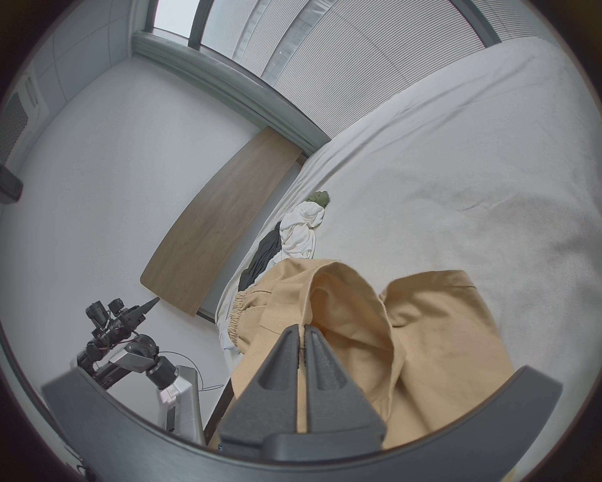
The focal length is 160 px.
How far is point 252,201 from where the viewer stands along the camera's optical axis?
3.488 ft

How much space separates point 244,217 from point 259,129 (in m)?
0.894

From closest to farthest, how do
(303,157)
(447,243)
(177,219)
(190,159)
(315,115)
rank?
(447,243) < (177,219) < (190,159) < (315,115) < (303,157)

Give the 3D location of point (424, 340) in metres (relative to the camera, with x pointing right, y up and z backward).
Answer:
(0.113, -0.090, -0.111)

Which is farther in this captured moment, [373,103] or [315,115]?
[315,115]

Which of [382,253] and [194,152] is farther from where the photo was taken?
[194,152]

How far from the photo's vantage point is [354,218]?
1.110 ft

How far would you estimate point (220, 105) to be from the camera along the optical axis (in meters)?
1.088

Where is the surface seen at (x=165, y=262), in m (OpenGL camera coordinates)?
(-0.779, -0.121, -0.762)

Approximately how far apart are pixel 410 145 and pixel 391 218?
8.69 inches

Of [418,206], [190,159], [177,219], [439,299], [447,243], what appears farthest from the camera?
[190,159]

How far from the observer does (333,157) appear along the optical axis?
73.8 centimetres

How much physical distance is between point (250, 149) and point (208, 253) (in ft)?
2.708

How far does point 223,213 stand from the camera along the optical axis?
963 millimetres

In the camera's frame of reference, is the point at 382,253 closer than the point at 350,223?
Yes

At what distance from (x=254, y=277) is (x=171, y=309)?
2.500ft

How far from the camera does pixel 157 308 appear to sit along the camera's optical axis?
75.2cm

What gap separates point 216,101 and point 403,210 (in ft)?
5.689

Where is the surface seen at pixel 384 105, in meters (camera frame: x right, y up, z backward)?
(0.452, 0.729, -0.652)

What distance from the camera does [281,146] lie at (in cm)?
123.8

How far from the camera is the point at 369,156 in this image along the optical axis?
436 mm

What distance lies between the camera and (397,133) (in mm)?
376

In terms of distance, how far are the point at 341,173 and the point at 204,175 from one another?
95.9 cm
